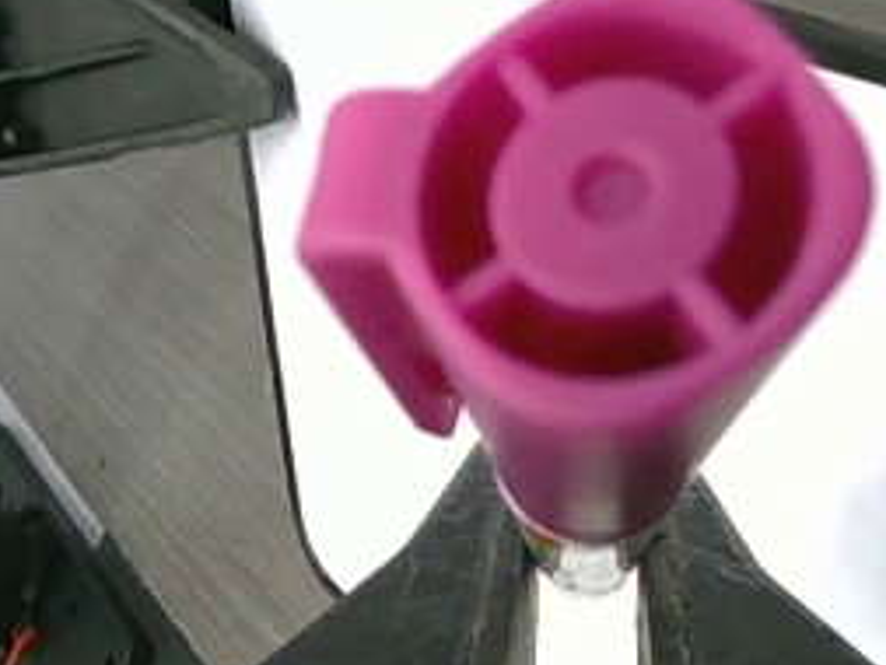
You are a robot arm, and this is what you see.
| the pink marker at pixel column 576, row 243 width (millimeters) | 20 |
